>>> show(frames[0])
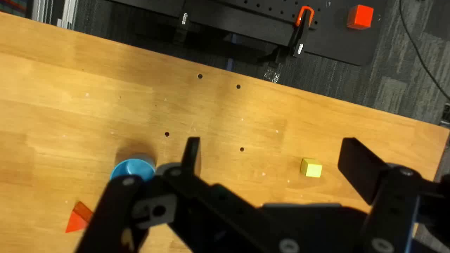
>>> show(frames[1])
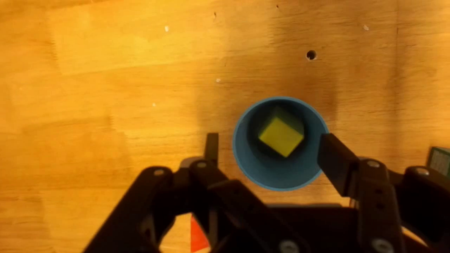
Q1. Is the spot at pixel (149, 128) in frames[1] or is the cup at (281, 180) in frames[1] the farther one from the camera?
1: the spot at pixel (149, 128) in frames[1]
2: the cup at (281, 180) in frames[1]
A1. 1: the spot at pixel (149, 128) in frames[1]

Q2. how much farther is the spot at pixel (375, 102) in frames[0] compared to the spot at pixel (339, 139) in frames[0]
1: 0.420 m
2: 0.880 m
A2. 2: 0.880 m

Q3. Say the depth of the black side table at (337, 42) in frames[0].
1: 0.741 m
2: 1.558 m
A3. 1: 0.741 m

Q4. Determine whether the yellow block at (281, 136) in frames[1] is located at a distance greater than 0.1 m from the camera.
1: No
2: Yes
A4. 2: Yes

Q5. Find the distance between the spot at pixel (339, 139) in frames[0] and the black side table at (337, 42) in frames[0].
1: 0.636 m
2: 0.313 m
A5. 2: 0.313 m

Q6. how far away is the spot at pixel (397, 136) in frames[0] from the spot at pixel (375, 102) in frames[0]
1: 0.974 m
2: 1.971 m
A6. 1: 0.974 m

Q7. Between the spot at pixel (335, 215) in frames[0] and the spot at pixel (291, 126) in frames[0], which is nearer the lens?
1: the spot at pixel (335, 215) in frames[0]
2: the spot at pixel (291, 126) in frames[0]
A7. 1: the spot at pixel (335, 215) in frames[0]

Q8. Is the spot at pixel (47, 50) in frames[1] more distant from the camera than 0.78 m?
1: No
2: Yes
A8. 1: No

